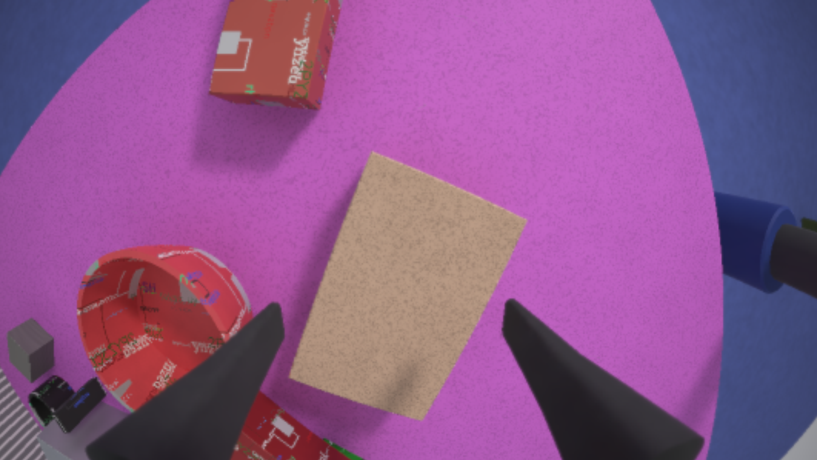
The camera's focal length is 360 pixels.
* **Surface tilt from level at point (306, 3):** 0°
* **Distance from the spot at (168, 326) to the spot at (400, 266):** 17.7 cm
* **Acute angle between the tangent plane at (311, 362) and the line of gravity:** 90°
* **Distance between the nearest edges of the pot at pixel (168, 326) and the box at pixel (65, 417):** 8.7 cm
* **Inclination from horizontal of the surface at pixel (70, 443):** 90°
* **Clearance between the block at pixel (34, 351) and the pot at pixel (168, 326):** 12.6 cm
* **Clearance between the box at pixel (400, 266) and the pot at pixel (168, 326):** 2.5 cm
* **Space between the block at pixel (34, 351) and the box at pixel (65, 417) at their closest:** 5.5 cm
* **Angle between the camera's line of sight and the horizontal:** 79°
